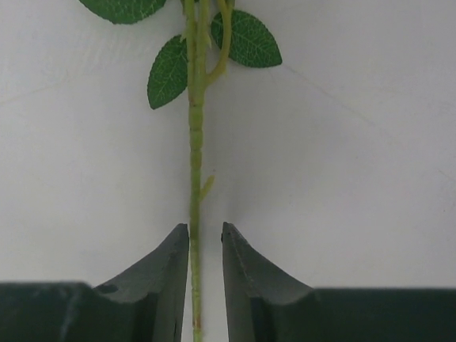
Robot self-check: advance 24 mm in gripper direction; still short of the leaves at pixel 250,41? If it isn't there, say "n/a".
yes
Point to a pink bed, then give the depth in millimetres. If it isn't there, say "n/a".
n/a
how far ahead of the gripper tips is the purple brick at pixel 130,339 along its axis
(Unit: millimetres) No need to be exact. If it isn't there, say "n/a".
n/a
